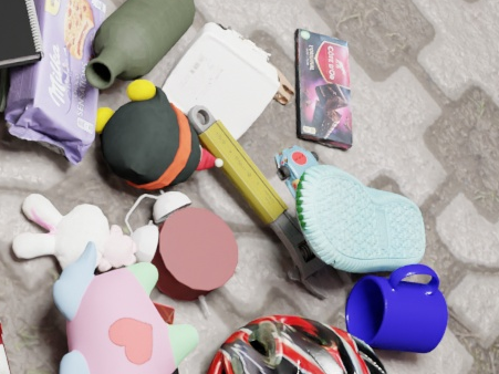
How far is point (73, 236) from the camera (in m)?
1.01
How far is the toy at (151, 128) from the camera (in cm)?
108.3
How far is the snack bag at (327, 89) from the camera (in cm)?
125.4
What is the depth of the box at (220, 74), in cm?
116.5
